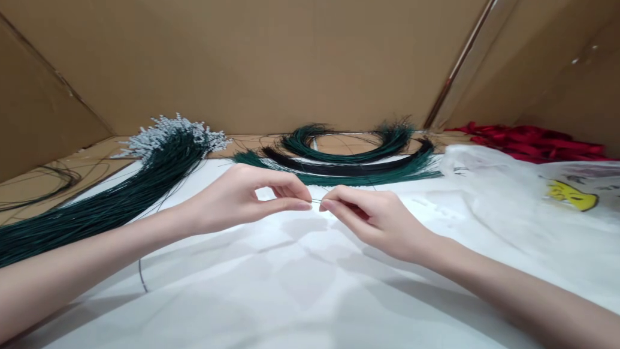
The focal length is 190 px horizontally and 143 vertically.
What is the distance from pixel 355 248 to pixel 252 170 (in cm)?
18.7

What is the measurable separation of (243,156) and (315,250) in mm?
332

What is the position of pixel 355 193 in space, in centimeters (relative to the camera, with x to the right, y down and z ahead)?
(4.3, 2.3, 17.6)

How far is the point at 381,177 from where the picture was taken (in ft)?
1.21

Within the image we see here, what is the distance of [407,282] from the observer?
19.7cm

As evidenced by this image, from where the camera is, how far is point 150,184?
0.32 metres

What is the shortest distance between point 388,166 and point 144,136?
56.6cm

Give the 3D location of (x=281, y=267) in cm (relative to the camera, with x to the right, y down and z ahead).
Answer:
(-3.3, 14.3, 21.3)

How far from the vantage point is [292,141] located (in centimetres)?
48.5

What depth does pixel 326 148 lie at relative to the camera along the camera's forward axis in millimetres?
502

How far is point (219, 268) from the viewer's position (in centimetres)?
21.4

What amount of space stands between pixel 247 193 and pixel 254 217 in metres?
0.03

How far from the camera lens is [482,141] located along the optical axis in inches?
20.43

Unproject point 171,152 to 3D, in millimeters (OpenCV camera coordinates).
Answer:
(-296, -63, 405)

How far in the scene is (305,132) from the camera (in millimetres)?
514

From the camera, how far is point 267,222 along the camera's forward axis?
0.27 metres

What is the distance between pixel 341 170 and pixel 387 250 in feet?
0.85

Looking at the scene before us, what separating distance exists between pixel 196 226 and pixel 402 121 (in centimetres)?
58.5
